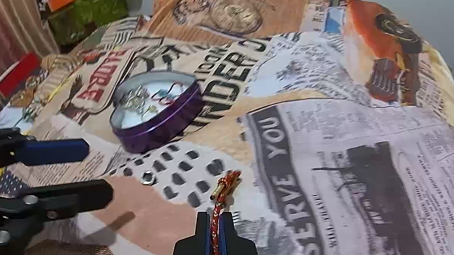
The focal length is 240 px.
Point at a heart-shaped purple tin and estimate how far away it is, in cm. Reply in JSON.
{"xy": [160, 136], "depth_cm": 22.4}
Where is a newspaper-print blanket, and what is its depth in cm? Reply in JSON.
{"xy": [351, 146], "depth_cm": 18.2}
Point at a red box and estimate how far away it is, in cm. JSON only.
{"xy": [17, 72], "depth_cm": 82.7}
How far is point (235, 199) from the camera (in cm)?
14.8
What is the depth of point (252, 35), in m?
0.475
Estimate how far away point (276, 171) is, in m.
0.165
